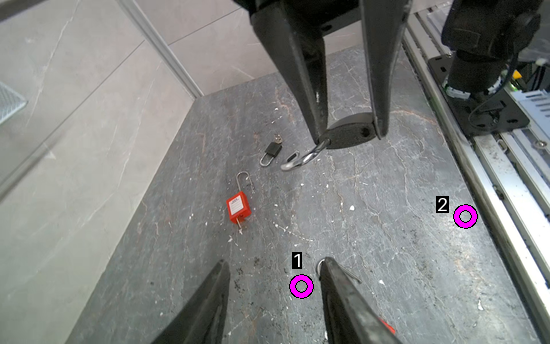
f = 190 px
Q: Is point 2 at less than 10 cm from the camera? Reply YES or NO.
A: NO
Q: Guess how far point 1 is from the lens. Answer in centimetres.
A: 27.5
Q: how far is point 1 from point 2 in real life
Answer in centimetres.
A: 23.3
